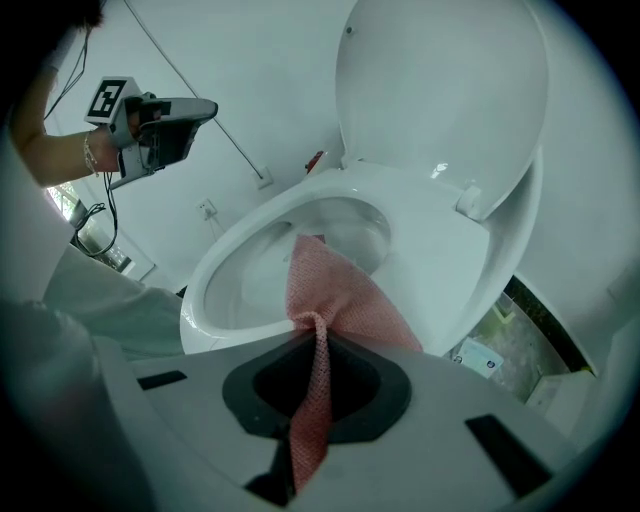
What depth does the camera see the cloth @ column 334, row 299 at?
Options: 115 millimeters | 28 millimeters | 57 millimeters
115 millimeters
How far does the camera sit from point column 383, row 192?
Options: 86 millimeters | 133 millimeters | 207 millimeters | 320 millimeters
207 millimeters
Camera distance of point column 342, row 172?
Options: 125 millimeters | 300 millimeters | 194 millimeters
300 millimeters
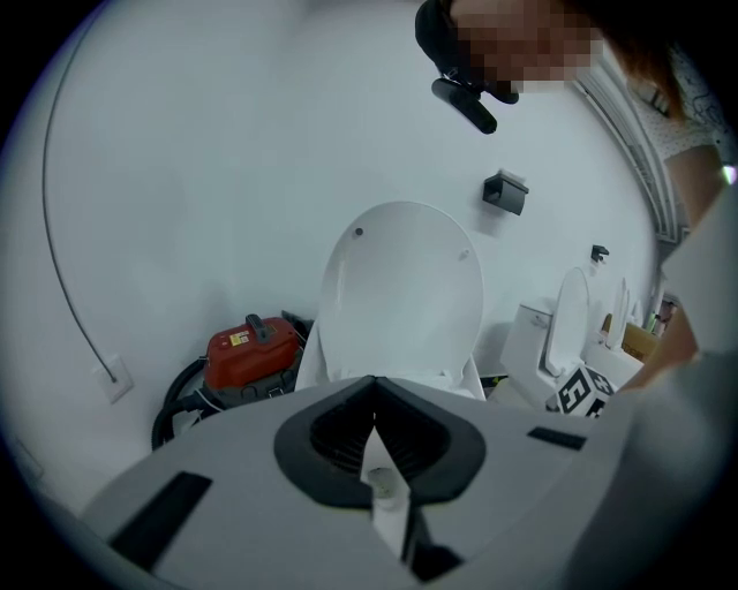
What depth does the camera see the red vacuum @ column 250, row 342 at?
Options: 419 millimeters | 130 millimeters | 751 millimeters | 233 millimeters
419 millimeters
How far does the camera sit from point column 497, row 269?
Options: 719 millimeters | 435 millimeters | 1186 millimeters
719 millimeters
Camera distance of the raised lid @ column 398, row 293?
Options: 246 millimeters | 378 millimeters
378 millimeters
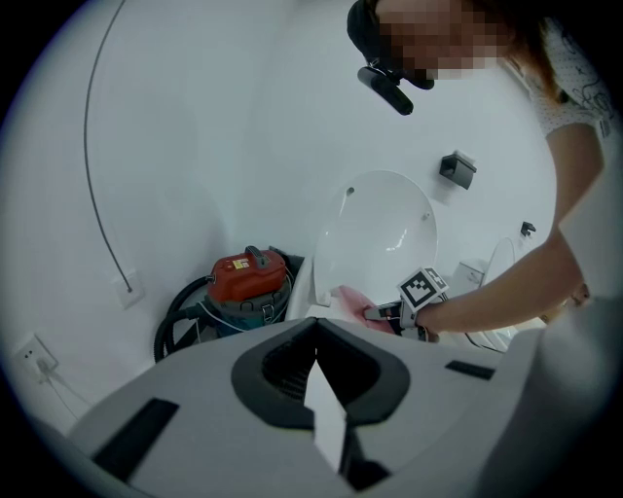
What depth does the camera see the red vacuum cleaner @ column 248, row 277 at?
Options: 750 millimeters | 462 millimeters
462 millimeters
How far does the camera sit from point column 400, row 159?
Options: 2739 millimeters | 283 millimeters | 602 millimeters | 1285 millimeters
602 millimeters
Camera distance of point column 330, row 335?
Options: 24 millimeters | 161 millimeters | 85 millimeters | 45 millimeters
85 millimeters
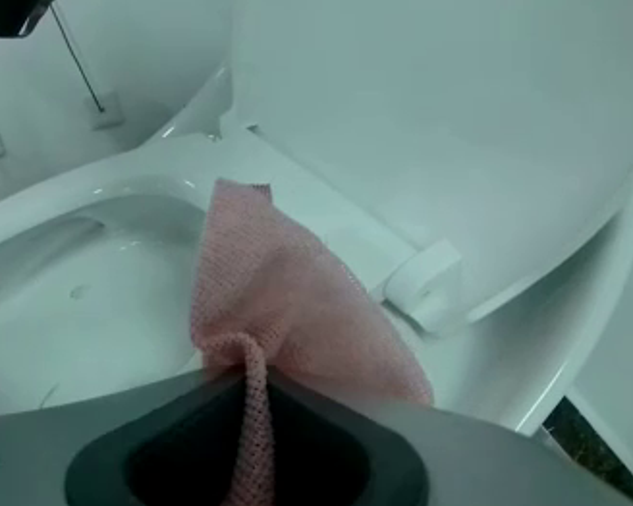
What depth does the camera see point column 469, row 97 at?
Options: 126 millimeters | 277 millimeters
126 millimeters
How far does the camera sit from the hinge @ column 429, row 282?
Options: 144 millimeters | 79 millimeters
144 millimeters
Camera distance of point column 359, row 103?
Options: 298 millimeters | 117 millimeters | 187 millimeters | 74 millimeters
187 millimeters
